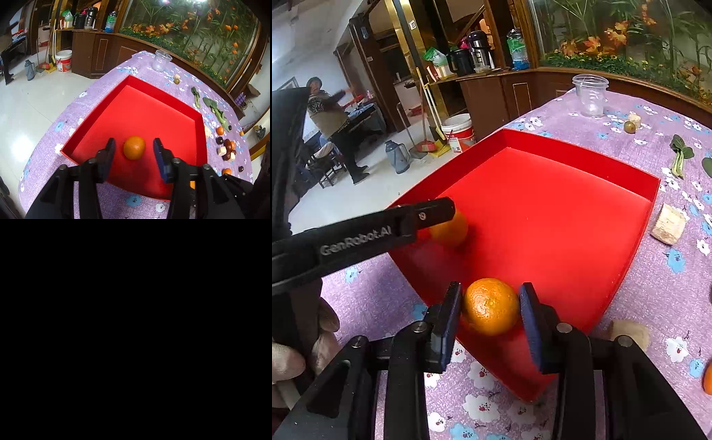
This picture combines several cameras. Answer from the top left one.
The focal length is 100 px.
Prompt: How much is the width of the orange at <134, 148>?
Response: That'd be about 31 mm.

